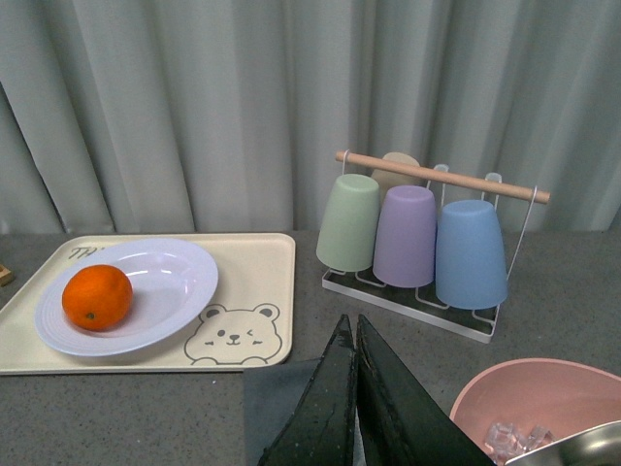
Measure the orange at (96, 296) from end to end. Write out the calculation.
True size ≈ 7.6 cm
Endpoints: (75, 274), (120, 320)
Apparent size = √((120 − 75)² + (320 − 274)²) = 64 px
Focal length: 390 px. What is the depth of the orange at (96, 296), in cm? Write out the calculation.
Distance = focal length × true size / apparent size = 390 × 7.6 / 64 = 46.3 cm
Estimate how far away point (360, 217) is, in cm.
46.2
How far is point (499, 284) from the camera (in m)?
0.417
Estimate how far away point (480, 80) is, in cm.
56.7
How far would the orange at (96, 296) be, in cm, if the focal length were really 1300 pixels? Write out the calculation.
Distance = focal length × true size / apparent size = 1300 × 7.6 / 64 = 154.4 cm
